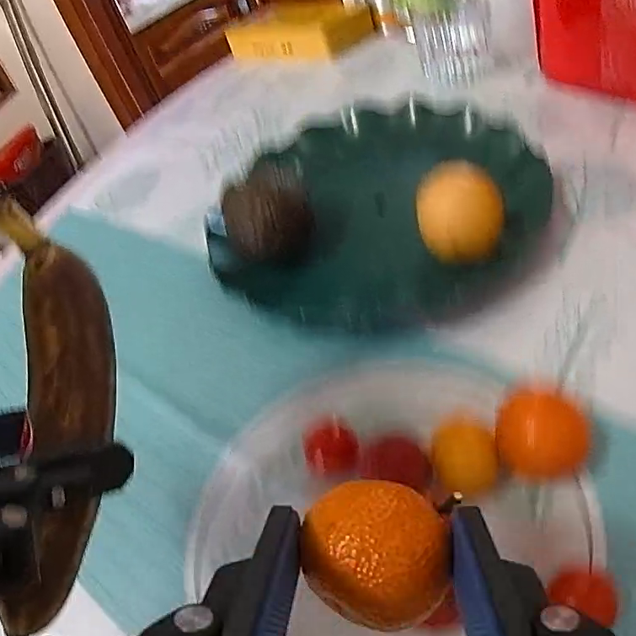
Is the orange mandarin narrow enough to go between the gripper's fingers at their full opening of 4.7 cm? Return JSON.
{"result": true}
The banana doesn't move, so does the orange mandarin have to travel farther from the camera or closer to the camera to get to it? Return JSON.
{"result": "farther"}
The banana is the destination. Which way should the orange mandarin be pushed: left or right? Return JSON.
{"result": "left"}
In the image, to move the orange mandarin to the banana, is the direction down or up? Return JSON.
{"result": "up"}
